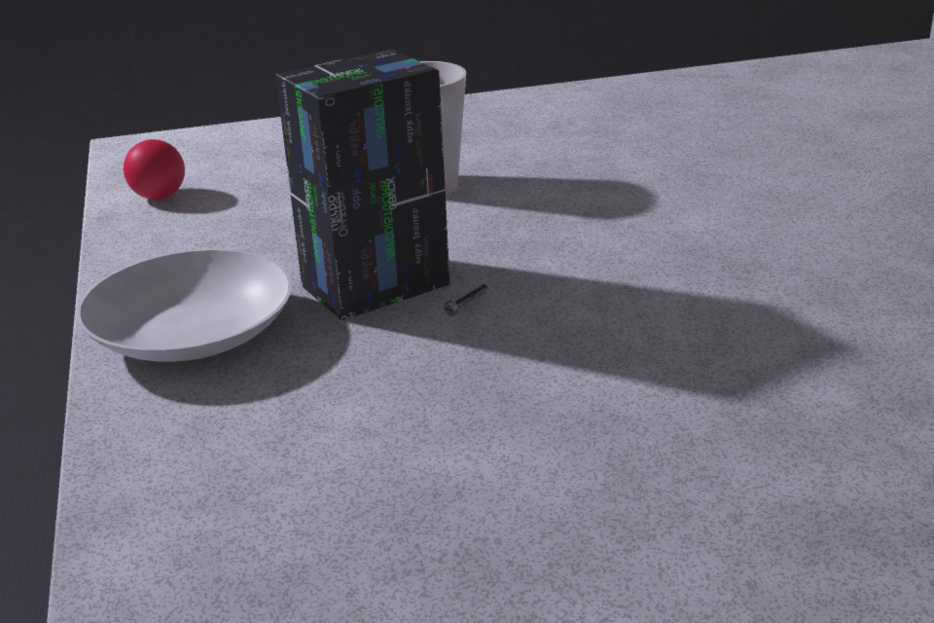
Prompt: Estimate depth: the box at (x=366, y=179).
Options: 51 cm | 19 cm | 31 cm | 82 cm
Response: 82 cm

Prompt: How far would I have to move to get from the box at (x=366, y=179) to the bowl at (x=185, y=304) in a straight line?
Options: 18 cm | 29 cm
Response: 18 cm

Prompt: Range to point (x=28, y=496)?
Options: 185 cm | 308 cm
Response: 185 cm

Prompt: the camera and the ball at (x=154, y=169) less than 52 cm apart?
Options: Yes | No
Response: No

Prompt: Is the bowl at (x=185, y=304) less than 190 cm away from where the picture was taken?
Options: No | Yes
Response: Yes

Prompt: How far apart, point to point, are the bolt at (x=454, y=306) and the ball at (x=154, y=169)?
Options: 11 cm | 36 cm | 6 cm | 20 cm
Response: 36 cm

